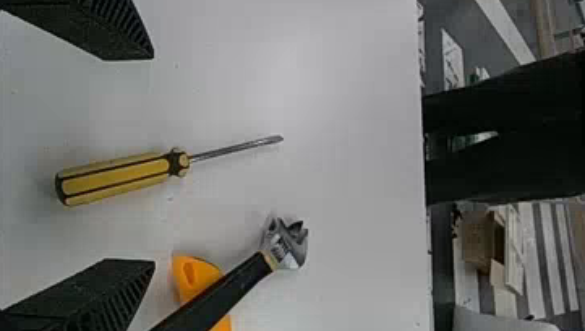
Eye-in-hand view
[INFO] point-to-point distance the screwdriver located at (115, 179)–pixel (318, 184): 203 mm.
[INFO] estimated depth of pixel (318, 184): 359 mm.
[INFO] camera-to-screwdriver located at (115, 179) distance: 204 mm.
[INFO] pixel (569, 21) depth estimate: 7030 mm.
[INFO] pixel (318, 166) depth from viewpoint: 363 mm.
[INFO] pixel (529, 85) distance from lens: 894 mm.
